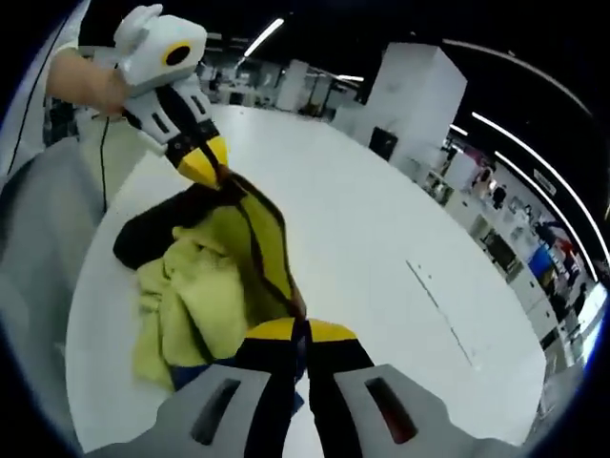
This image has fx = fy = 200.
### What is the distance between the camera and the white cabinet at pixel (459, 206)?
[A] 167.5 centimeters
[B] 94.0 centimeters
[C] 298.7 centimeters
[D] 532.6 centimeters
A

